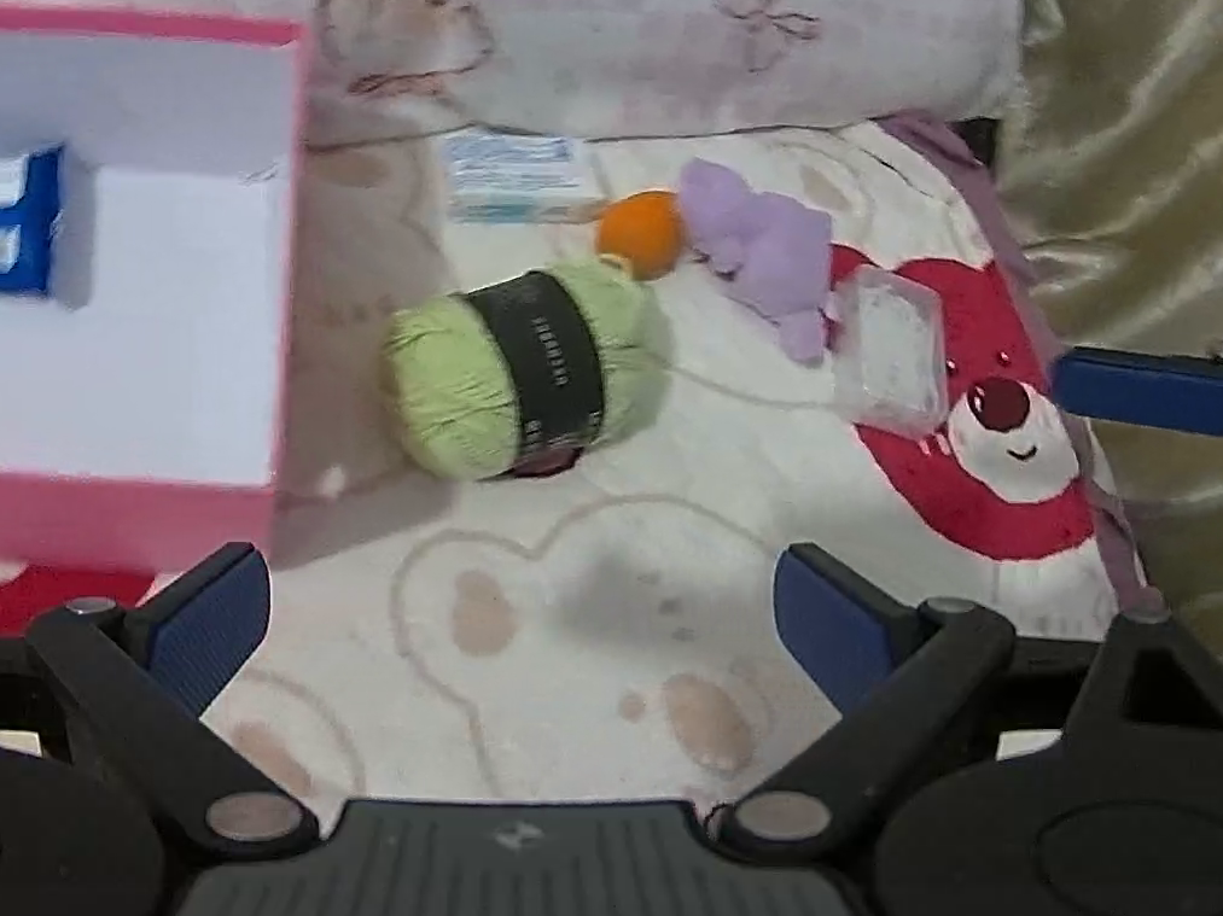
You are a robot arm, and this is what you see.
Q: To start with the leftmost of the two items in the image, which should the arm pick up, the light green yarn skein or the purple plush toy? Format: JSON
A: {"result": "the light green yarn skein"}
Q: Using clock directions with 12 straight ahead, is the pink box at pixel (103, 420) nearer 9 o'clock or 3 o'clock for someone behind the camera facing the same way? Format: JSON
A: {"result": "9 o'clock"}
Q: When shrinking the frame from the left edge only, which survives the crop longest, the light green yarn skein or the purple plush toy? Format: JSON
A: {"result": "the purple plush toy"}
Q: If each object's y is its pixel distance from the top edge of the image, which is farther from zero, the light green yarn skein or the orange ball? Format: JSON
A: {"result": "the light green yarn skein"}
Q: Taking the top-left corner as the origin, which would have the maximum y pixel coordinate, the light green yarn skein or the orange ball? Format: JSON
A: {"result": "the light green yarn skein"}
